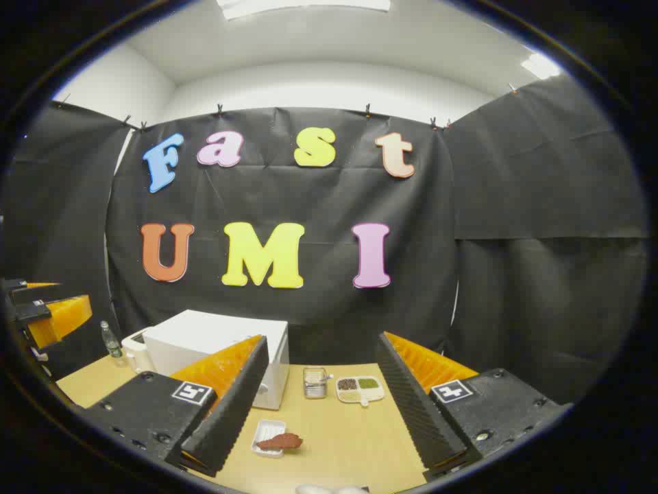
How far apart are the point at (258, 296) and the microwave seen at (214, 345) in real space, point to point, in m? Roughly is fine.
approximately 0.41 metres
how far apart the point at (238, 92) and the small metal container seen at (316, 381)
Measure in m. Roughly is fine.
approximately 1.66 metres
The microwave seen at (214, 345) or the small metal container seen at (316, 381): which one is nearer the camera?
the microwave
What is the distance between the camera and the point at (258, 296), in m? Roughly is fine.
approximately 0.89 metres
